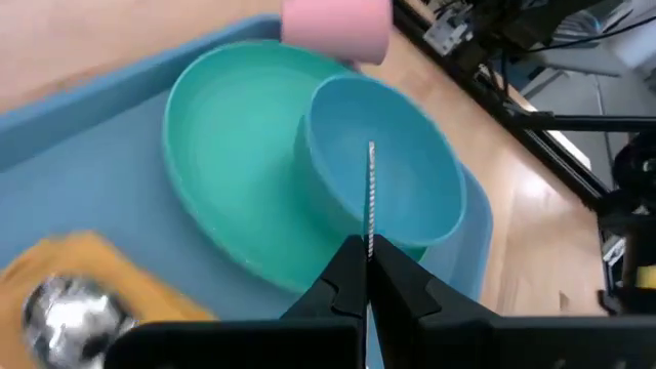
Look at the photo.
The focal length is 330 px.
Seen from the camera, pixel 186,81 lies at a depth of 282 mm.
Of the two, pixel 10,198 and the spoon at pixel 64,308, the farther is pixel 10,198.
Pixel 526,265 has a depth from the camera of 429 mm.
Out of pixel 248,312 and pixel 402,116, the one further from the camera is pixel 402,116.
Pixel 12,242 sits 191 mm from the camera.
